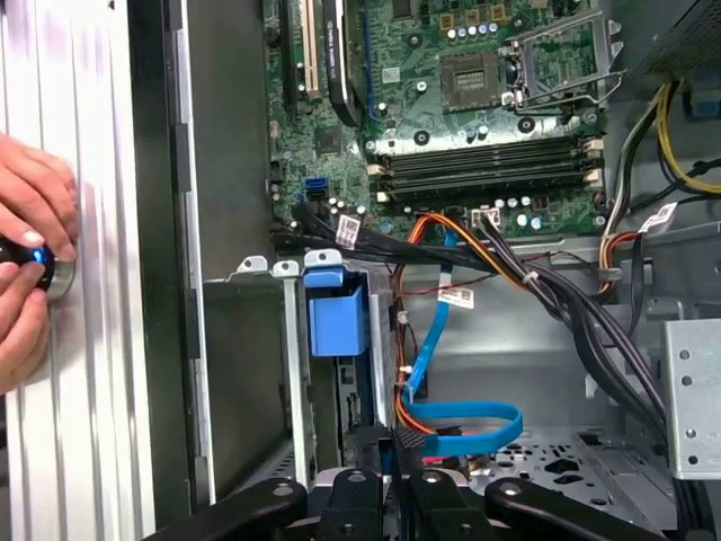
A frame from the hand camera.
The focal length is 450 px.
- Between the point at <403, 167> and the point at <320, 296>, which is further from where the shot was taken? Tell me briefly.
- The point at <403, 167> sits farther back.
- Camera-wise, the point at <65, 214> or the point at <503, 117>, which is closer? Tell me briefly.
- the point at <503, 117>
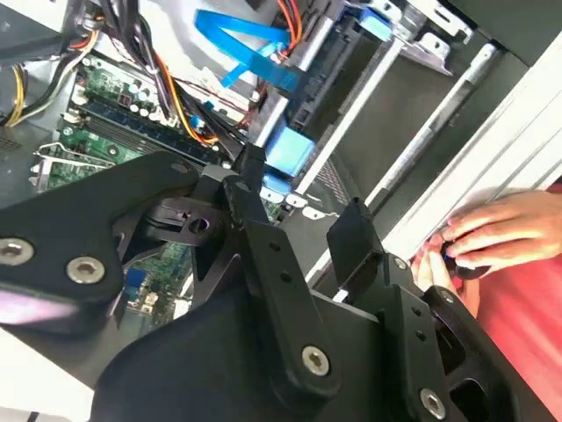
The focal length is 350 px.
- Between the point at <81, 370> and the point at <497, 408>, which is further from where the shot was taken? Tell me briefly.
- The point at <497, 408> sits farther back.
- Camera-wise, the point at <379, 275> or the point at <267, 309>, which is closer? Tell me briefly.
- the point at <267, 309>
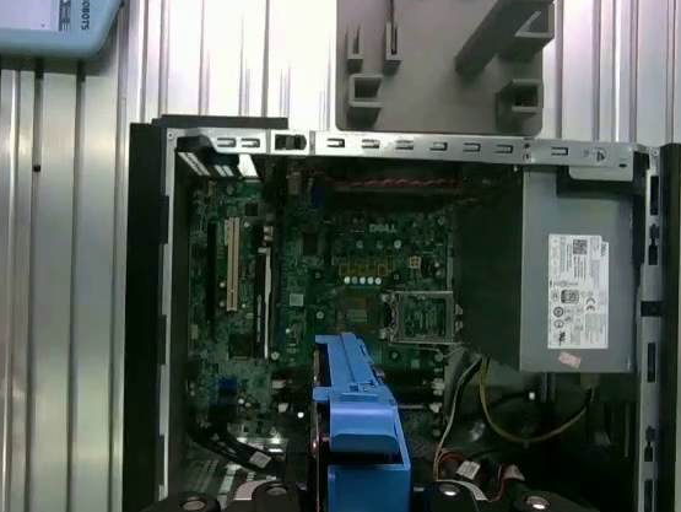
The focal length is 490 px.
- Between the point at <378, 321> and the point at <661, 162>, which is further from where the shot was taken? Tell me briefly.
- The point at <378, 321> sits farther back.
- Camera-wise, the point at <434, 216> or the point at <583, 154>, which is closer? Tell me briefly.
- the point at <583, 154>
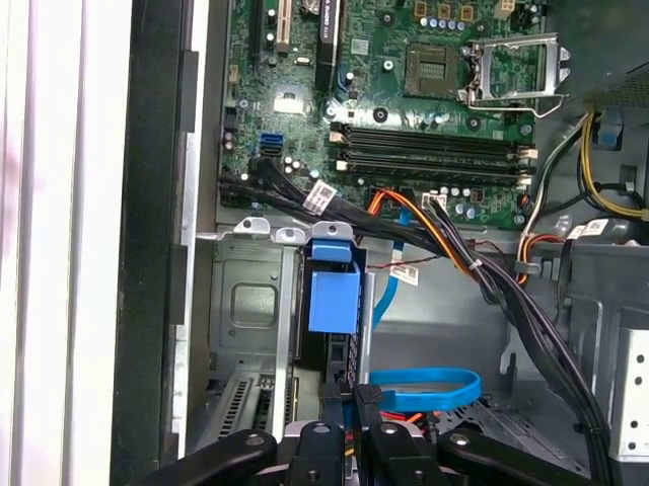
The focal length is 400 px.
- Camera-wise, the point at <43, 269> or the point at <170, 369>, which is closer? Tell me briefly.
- the point at <170, 369>
